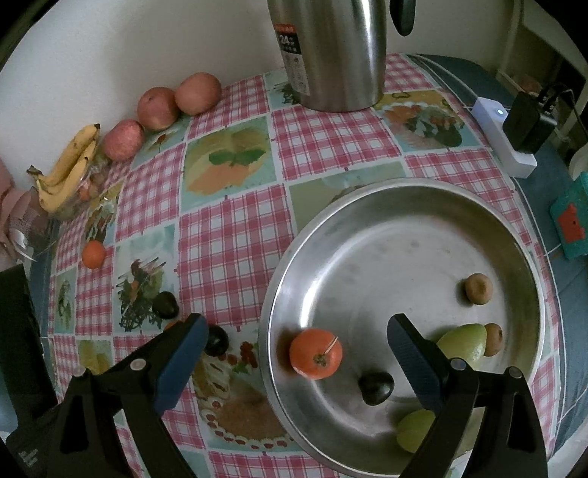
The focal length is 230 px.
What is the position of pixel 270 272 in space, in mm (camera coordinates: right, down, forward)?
(-20, 28, 190)

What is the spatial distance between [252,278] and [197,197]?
11.4 centimetres

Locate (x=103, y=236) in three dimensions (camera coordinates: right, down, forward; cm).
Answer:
(-28.2, -0.8, 25.9)

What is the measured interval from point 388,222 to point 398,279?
0.152ft

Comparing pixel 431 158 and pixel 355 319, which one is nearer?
pixel 355 319

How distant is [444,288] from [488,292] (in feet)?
0.127

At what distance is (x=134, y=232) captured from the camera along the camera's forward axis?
244 mm

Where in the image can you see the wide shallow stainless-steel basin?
(404, 459)

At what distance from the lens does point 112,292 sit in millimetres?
222

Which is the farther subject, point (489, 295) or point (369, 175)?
point (369, 175)

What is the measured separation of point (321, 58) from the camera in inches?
7.18

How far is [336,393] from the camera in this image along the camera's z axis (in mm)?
144

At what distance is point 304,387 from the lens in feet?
0.466

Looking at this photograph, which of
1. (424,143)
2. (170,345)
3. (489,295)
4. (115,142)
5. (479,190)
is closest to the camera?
(170,345)

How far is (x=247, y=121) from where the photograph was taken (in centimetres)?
26.7

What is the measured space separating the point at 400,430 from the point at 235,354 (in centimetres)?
14.3

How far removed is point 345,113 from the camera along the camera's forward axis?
0.242m

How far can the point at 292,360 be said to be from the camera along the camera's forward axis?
0.138m
